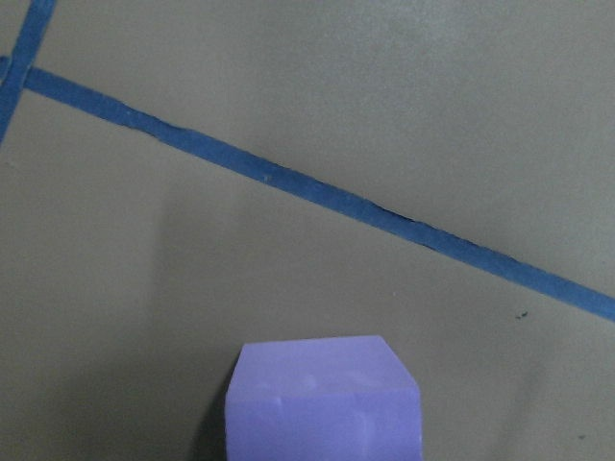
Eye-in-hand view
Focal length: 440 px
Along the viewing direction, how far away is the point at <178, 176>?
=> 7.5 inches.
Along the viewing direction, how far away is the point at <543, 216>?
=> 7.9 inches.
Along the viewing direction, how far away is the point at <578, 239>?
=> 7.9 inches.
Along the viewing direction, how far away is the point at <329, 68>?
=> 7.6 inches.
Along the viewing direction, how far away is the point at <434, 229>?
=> 7.8 inches.
